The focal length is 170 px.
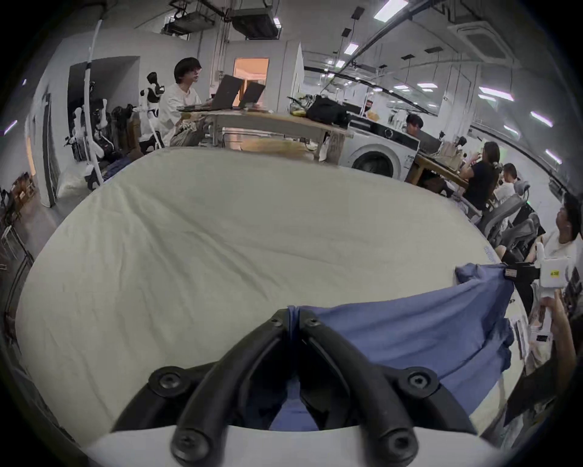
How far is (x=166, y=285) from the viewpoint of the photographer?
215mm

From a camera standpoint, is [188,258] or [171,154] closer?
[188,258]

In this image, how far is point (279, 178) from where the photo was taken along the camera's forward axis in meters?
0.559

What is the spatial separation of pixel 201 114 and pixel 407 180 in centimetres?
160.3

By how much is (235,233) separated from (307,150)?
1339 millimetres

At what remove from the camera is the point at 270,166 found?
64.3 centimetres

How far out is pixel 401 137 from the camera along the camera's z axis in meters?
0.938

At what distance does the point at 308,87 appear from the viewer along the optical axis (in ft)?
17.191

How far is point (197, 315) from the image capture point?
0.197m

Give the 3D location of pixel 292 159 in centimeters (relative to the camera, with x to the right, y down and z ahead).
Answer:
(0.3, -35.1, 76.6)

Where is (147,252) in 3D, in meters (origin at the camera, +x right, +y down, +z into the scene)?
(-0.267, 0.033, 0.247)

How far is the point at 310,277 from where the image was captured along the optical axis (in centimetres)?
28.2

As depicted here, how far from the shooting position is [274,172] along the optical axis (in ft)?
1.952

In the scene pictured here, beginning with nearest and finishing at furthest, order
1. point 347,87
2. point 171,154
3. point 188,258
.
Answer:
point 188,258 → point 171,154 → point 347,87

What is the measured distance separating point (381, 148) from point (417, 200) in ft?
1.797

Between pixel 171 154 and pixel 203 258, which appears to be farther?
pixel 171 154

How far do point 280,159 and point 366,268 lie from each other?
0.616 meters

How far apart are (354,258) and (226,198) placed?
1.091 feet

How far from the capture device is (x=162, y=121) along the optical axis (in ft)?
3.145

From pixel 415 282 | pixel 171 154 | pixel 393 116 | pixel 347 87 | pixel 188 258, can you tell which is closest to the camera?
pixel 188 258

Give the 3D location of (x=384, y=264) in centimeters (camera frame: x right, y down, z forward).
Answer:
(19.7, 6.5, 33.1)

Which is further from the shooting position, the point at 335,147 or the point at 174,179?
the point at 335,147

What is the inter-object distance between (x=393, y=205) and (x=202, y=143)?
1.370m
